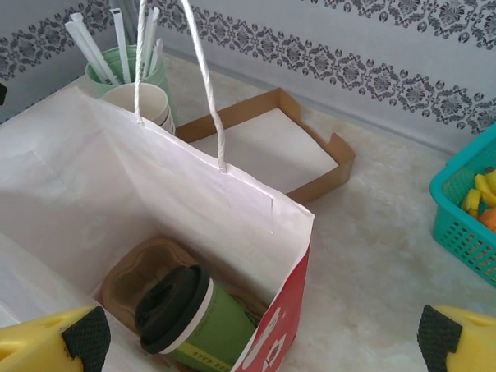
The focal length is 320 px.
Query: Would moving the gripper left take it away from the brown pulp carrier near (x=135, y=275)?
Result: No
Query: Is moving left what the takeout coffee near (x=197, y=323) must do to come in line with the stationary gripper?
Result: No
Query: For the gripper to back away from the takeout coffee near (x=197, y=323), is the correct image-space direction up or down?
Result: Up
Query: So if the arm pushes the gripper 94 mm forward, do the fingertips end up past the brown pulp carrier near (x=135, y=275) or not?
Result: No
